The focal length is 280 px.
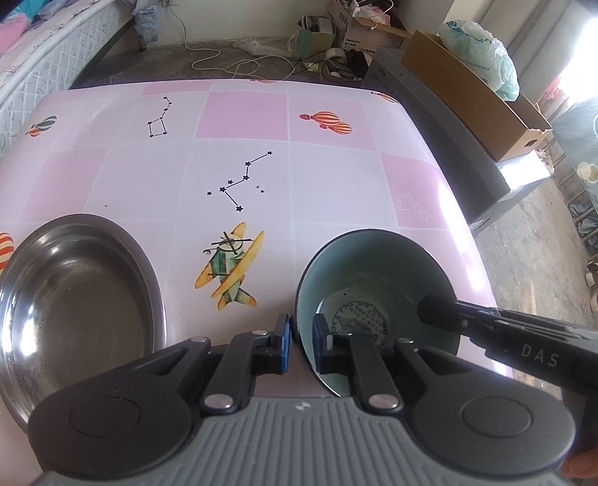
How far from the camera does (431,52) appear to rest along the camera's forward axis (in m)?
0.495

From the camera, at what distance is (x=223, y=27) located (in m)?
1.116

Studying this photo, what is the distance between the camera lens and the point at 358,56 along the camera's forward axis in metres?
1.009

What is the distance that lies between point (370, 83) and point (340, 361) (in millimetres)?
884

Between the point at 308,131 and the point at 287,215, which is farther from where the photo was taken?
the point at 308,131

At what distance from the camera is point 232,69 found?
1.073m

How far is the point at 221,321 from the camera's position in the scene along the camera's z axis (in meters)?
0.194

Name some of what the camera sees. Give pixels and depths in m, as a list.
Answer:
- metal bowl [75,299]: 0.164 m
- pink table [336,194]: 0.258 m

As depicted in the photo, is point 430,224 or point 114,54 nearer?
point 430,224

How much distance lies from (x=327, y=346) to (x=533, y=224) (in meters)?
1.565

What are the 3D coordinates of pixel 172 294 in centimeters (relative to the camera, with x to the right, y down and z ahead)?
(-9.8, 3.1, 19.5)

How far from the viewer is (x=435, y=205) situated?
28.1 cm

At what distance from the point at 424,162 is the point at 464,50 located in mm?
528

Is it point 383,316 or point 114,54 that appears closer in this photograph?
point 383,316

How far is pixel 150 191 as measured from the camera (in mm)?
227

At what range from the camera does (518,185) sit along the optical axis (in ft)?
1.586

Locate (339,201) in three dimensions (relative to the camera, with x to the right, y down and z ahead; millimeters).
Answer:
(36, -49, 256)

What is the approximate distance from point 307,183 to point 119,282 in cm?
18.6
